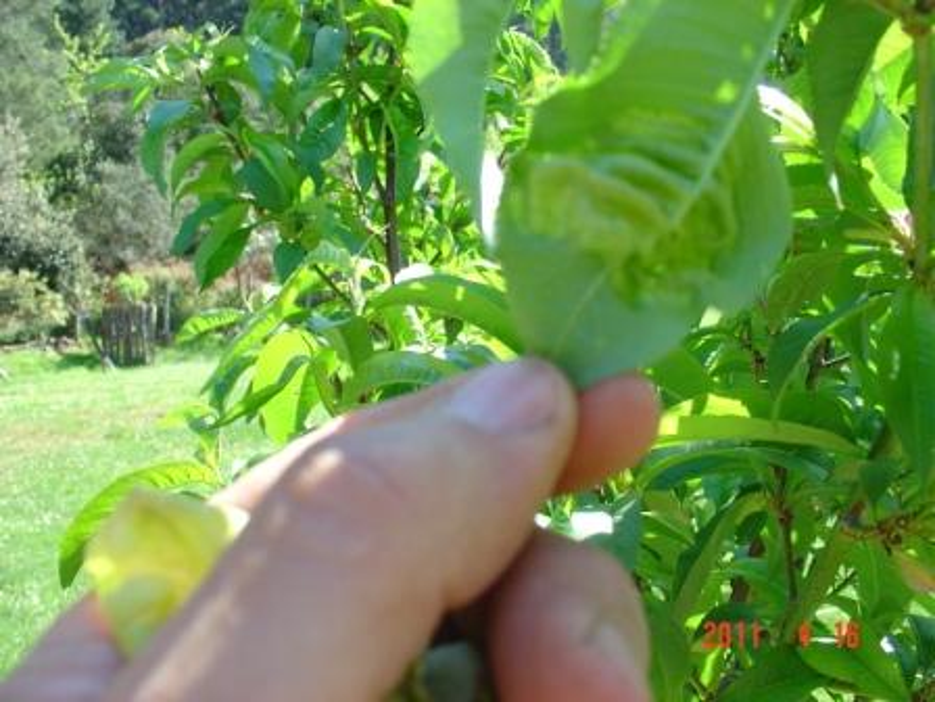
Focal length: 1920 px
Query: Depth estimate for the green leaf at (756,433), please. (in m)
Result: 0.871 m
